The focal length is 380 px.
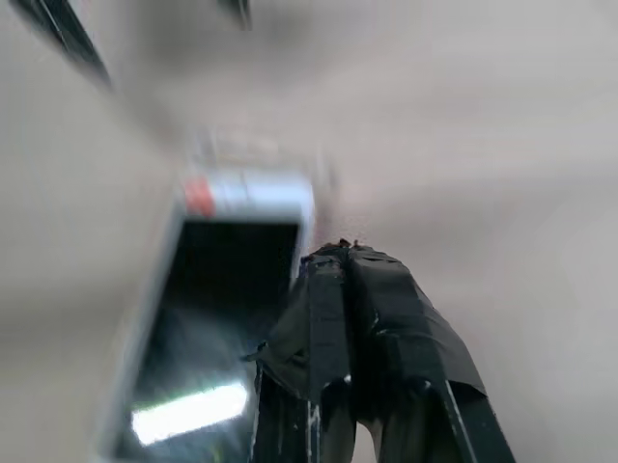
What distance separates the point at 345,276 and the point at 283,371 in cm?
2.7

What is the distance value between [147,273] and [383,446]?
0.381 ft

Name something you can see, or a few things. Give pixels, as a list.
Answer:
- phone [227, 289]

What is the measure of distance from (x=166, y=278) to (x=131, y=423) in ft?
0.17

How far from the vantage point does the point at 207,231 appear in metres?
0.16

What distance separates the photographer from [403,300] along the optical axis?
0.07 metres

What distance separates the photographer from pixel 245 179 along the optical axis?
16.4 centimetres

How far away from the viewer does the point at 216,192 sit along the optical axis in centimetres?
16.2

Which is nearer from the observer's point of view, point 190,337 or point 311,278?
point 311,278

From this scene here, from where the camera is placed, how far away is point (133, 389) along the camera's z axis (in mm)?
133

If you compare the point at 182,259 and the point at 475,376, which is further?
the point at 182,259

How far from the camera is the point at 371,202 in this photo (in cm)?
15.5

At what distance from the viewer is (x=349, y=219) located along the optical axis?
0.507ft

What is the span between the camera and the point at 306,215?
0.515ft

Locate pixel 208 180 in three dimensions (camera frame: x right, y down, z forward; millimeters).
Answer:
(-41, -22, 164)

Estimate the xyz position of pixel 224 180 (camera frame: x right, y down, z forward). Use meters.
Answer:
(-0.034, -0.022, 0.164)

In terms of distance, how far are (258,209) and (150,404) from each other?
0.08 metres
